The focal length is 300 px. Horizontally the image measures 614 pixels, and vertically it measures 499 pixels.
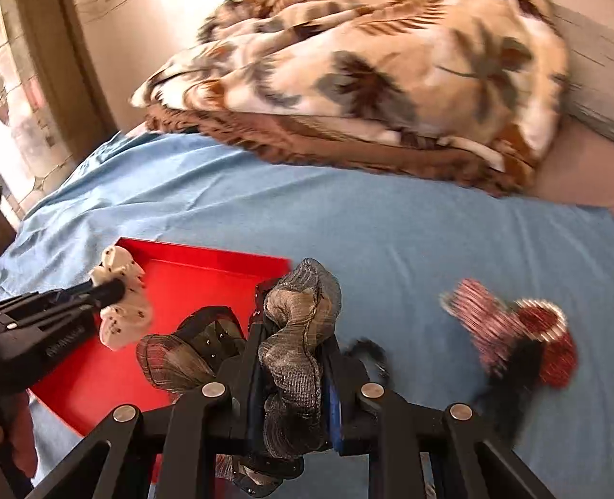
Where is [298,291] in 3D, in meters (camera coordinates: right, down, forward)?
(-0.004, 0.017, 0.118)

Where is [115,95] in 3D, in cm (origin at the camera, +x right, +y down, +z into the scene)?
(-75.7, -63.1, 88.1)

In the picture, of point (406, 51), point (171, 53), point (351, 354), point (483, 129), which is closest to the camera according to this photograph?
point (351, 354)

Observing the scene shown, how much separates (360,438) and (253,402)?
3.1 cm

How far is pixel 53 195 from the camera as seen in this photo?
0.49 metres

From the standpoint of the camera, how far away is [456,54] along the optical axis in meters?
0.29

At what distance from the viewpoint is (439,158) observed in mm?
400

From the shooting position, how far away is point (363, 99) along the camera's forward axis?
35.9 cm

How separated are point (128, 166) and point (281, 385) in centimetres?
61.0

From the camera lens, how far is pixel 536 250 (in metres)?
0.30

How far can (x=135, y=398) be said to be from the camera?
21.5 cm

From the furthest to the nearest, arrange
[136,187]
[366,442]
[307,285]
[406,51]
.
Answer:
[136,187]
[406,51]
[307,285]
[366,442]

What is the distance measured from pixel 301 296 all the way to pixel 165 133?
655mm

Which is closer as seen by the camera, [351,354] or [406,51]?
[351,354]

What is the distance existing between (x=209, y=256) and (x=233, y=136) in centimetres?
28.9

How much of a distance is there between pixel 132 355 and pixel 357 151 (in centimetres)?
40.9

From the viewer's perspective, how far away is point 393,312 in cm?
27.2

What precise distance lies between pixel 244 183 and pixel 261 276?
0.652ft

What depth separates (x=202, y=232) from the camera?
372 millimetres

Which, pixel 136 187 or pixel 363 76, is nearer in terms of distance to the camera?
pixel 363 76

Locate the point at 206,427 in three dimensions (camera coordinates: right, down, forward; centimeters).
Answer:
(-2.4, 4.3, 5.8)

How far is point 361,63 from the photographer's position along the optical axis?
338 mm
